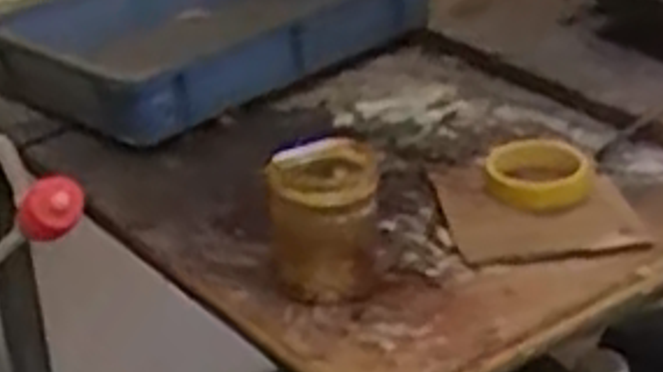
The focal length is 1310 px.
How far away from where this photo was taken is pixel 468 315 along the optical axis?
1.00 meters

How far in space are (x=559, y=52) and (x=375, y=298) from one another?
0.55 m

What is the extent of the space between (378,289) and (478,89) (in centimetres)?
38.4

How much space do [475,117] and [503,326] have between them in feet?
1.20

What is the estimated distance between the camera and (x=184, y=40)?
145.4cm

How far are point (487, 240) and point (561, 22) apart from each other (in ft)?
1.55

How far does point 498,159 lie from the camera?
1.17 metres

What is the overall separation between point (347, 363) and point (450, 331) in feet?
0.29

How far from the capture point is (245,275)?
1062 mm

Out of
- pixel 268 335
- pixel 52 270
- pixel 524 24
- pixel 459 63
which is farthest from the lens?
pixel 52 270

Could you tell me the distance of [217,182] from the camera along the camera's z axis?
1.18m

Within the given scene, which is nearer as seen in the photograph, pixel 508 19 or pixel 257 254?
pixel 257 254

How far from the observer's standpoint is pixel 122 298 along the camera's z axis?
6.295ft

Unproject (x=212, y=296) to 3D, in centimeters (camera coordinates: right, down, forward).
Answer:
(-9.6, 9.0, 105.9)

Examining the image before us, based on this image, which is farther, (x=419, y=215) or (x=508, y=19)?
(x=508, y=19)

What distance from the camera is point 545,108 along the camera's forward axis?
4.332ft

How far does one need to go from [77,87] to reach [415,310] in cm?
43.4

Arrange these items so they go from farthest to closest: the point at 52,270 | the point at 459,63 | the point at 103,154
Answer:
the point at 52,270
the point at 459,63
the point at 103,154

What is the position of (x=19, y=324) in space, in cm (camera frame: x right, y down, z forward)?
(-39.2, 17.4, 163.5)

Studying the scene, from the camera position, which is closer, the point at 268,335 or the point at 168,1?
the point at 268,335

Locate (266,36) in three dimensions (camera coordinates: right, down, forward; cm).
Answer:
(-6.9, -16.0, 139.5)

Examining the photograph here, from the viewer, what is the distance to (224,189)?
1175 millimetres

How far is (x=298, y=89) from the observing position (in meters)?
1.34
